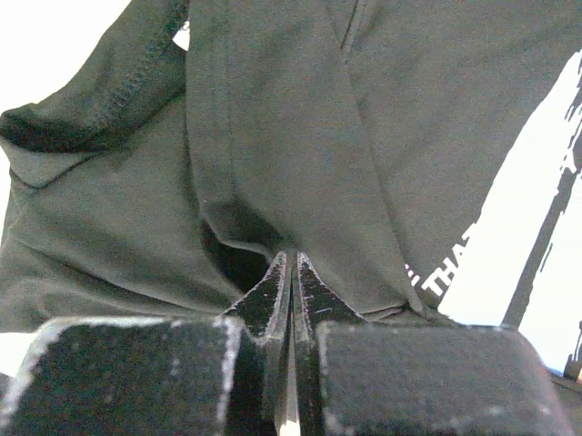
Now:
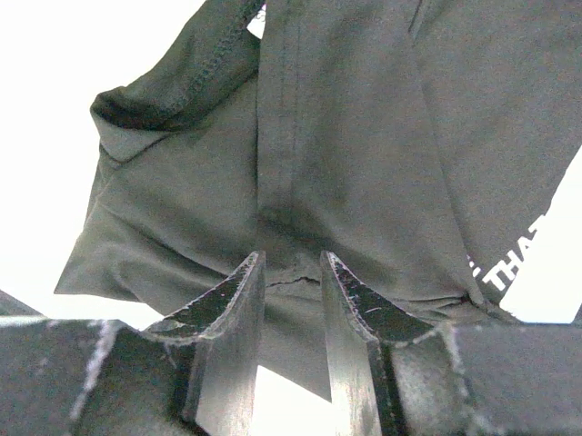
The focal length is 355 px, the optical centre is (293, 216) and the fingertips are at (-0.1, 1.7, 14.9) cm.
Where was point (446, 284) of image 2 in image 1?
[387, 295]
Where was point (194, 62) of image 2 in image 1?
[115, 76]
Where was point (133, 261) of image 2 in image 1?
[56, 294]
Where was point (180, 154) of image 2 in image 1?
[105, 177]
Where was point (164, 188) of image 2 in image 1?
[88, 214]
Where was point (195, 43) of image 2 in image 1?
[115, 56]
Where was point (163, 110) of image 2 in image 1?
[82, 129]
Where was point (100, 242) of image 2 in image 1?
[16, 278]
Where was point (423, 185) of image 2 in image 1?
[361, 200]
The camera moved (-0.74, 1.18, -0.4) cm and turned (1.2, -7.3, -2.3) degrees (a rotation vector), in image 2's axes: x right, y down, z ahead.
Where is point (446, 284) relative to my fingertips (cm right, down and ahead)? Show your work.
Same point in image 1: (387, 295)
Lens distortion: small
Corrected for the turn = (387, 295) rotated by (-1.2, 7.3, 2.3) degrees = (434, 311)
Disparity in y = 311 - 284 = 27 px
Pixels from centre = 311 - 216 = 95 px
Depth = (focal length · move down - pixels from centre · move ahead) / disparity = (355 · 1.18 - 95 · (-0.4)) / 27 = (418.9 - (-38)) / 27 = 456.9 / 27 = 16.9 cm
Right of the camera = (x - centre x) · depth / focal length = (446 - 293) · 16.9 / 355 = 7.3 cm
Down from the camera = (y - centre y) · depth / focal length = (284 - 216) · 16.9 / 355 = 3.2 cm
From the fingertips = (right, down, depth) - fingertips = (7.3, 3.2, 16.9) - (-0.1, 1.7, 14.9) = (7.4, 1.5, 2.0) cm
Between the fingers? no
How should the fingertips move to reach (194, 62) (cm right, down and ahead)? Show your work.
Same point in image 1: (115, 76)
Lens distortion: small
Corrected for the turn = (115, 76) rotated by (-1.2, 7.3, 2.3) degrees = (175, 86)
Disparity in y = 86 - 62 = 24 px
Pixels from centre = 86 - 216 = -130 px
Depth = (focal length · move down - pixels from centre · move ahead) / disparity = (355 · 1.18 - (-130) · (-0.4)) / 24 = (418.9 - 52) / 24 = 366.9 / 24 = 15.3 cm
Right of the camera = (x - centre x) · depth / focal length = (194 - 293) · 15.3 / 355 = -4.3 cm
Down from the camera = (y - centre y) · depth / focal length = (62 - 216) · 15.3 / 355 = -6.6 cm
From the fingertips = (right, down, depth) - fingertips = (-4.3, -6.6, 15.3) - (-0.1, 1.7, 14.9) = (-4.2, -8.3, 0.4) cm
Between the fingers? no
